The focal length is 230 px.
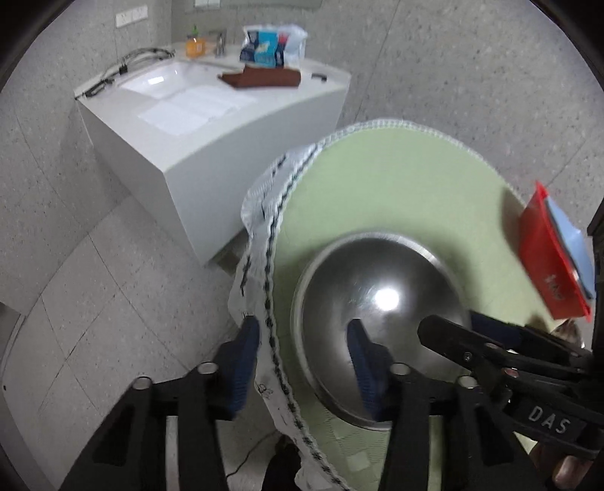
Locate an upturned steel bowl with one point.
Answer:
[377,302]

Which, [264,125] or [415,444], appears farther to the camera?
[264,125]

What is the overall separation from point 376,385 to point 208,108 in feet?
2.08

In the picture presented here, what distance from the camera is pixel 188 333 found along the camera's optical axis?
35.01 inches

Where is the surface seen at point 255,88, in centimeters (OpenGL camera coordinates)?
(-13.3, 49.7, -52.1)

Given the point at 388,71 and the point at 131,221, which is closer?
the point at 388,71

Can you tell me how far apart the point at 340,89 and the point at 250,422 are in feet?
3.96

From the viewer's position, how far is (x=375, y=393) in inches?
2.63

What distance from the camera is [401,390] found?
6.3cm

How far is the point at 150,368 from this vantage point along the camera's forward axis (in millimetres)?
791

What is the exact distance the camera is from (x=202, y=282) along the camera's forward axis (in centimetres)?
99.1

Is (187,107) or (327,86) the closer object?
(187,107)

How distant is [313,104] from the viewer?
53.2cm

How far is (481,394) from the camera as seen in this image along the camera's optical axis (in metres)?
0.05

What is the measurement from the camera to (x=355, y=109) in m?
0.61

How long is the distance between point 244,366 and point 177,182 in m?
0.42

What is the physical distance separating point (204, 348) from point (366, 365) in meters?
0.97

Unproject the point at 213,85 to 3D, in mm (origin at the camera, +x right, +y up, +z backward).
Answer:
(-271, 542, -524)
